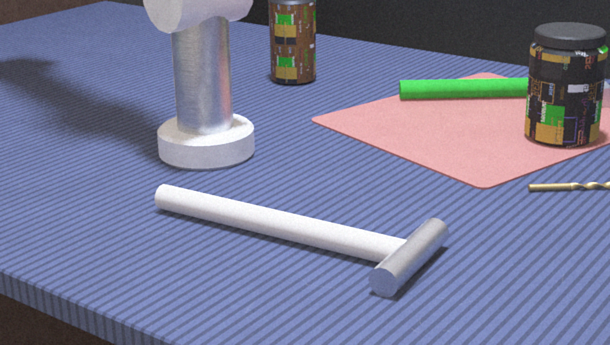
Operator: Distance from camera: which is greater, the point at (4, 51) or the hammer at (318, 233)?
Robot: the point at (4, 51)
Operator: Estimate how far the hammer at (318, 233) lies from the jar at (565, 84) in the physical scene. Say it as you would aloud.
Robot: thirty-eight centimetres
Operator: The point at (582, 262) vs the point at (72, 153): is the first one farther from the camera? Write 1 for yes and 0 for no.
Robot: 0
